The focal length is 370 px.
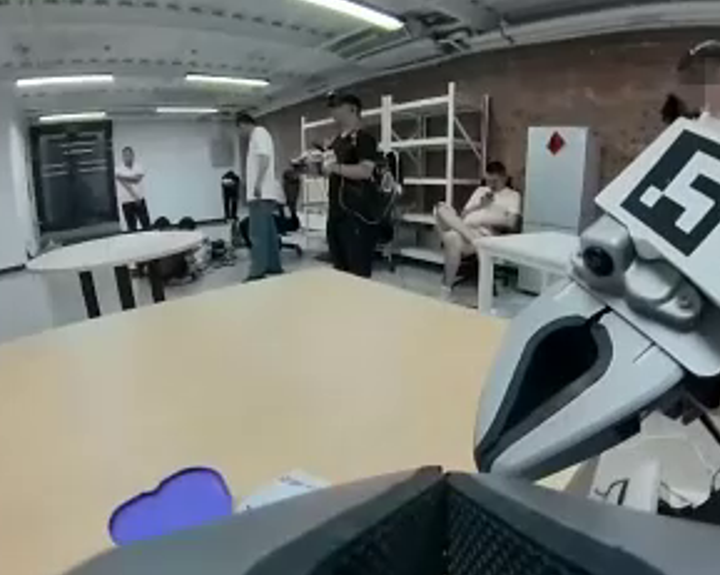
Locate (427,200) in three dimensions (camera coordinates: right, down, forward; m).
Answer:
(0.888, -1.192, 4.960)

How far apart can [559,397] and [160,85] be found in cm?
713.2

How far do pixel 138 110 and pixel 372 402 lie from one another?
23.008 feet

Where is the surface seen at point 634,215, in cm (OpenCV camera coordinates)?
(12.6, -3.5, 14.4)

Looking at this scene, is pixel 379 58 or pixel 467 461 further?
pixel 379 58

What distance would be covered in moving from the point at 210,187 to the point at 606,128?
19.114ft

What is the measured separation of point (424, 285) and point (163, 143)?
5.03 meters

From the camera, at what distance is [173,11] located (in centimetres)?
350.1

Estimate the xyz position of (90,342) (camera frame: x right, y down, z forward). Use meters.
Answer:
(-0.607, 0.119, 0.783)

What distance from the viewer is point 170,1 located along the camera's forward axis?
3.32m

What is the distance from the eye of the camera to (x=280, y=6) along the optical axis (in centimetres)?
369.7

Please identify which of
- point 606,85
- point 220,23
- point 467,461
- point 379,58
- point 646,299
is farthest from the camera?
point 379,58

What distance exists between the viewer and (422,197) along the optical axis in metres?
5.01

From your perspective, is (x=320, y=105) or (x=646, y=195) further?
(x=320, y=105)

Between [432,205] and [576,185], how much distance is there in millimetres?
2315

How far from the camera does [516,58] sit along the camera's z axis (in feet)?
11.68

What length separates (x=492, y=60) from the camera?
3.81 m

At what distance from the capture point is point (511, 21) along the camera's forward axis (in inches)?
139.10

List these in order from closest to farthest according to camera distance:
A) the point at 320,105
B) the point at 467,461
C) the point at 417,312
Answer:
the point at 467,461
the point at 417,312
the point at 320,105

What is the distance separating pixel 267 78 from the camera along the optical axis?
5.55 m

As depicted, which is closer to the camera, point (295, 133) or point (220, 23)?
point (220, 23)

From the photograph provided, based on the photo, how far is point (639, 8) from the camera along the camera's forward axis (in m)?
2.15

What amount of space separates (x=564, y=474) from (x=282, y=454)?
33.0 centimetres
